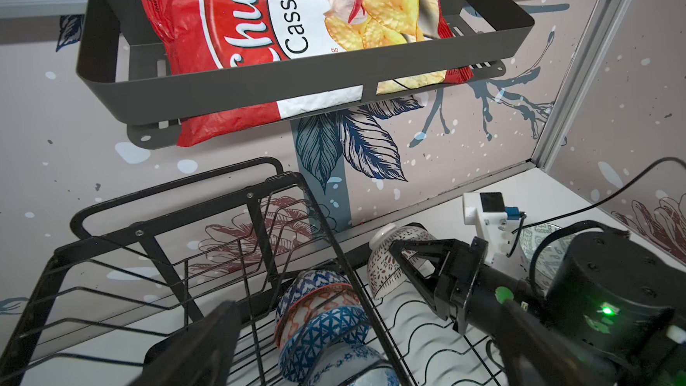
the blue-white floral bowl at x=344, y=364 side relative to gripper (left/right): left
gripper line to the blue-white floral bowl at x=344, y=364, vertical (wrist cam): down: 198 millimeters
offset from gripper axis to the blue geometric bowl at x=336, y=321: left: 30 millimeters; down: 196 millimeters
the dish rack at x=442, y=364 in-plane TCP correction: right: 105 millimeters; down: 291 millimeters
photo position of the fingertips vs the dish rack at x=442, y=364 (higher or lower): higher
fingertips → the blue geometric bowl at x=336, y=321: 236 millimeters
